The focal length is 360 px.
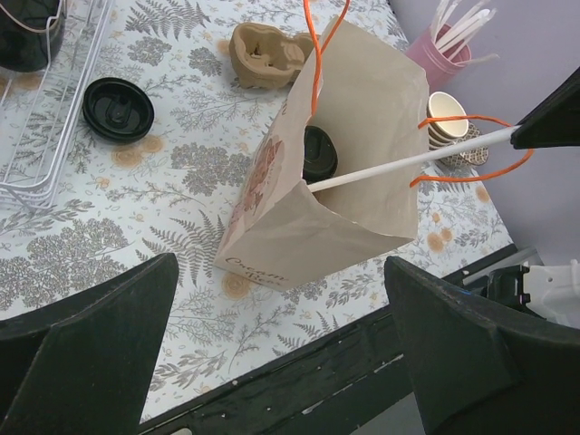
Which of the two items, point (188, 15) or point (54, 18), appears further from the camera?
point (188, 15)

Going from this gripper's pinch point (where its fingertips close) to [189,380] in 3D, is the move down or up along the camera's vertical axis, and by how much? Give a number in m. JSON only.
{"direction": "down", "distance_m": 0.177}

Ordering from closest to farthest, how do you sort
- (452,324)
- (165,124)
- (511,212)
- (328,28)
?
1. (452,324)
2. (328,28)
3. (165,124)
4. (511,212)

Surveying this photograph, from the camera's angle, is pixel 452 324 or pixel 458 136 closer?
pixel 452 324

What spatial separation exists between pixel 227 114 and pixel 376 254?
14.90 inches

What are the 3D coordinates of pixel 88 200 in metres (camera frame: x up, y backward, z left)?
(0.026, -0.458, 0.252)

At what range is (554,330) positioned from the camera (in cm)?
7.2

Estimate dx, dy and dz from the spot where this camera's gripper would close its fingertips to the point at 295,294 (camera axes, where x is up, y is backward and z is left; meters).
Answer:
(-0.092, -0.381, -0.021)

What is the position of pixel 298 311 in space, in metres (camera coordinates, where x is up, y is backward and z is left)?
(-0.133, -0.522, -0.023)

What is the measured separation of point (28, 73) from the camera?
18.86 inches

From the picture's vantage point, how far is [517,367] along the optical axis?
6.5cm

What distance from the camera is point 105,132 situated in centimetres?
46.6

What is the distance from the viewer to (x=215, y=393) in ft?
1.447

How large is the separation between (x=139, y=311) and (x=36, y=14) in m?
0.489

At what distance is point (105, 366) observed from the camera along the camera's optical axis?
9.1cm

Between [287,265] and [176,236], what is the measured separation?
0.560 ft

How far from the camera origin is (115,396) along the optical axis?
0.097 meters

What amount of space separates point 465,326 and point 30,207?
475 millimetres

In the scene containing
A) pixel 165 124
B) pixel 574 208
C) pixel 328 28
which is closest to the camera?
pixel 328 28

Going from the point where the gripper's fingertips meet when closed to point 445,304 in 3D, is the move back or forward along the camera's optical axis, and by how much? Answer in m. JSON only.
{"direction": "back", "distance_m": 0.056}

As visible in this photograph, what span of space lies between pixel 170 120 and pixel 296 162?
1.114ft

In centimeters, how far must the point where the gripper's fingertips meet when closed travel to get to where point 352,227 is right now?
14.9

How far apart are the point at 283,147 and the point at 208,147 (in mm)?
257

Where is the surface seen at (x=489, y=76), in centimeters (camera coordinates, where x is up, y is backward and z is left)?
(32.3, -78.8, -46.4)

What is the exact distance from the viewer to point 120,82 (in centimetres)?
48.9

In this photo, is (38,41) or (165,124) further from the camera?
(165,124)

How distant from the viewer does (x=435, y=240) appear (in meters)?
0.685
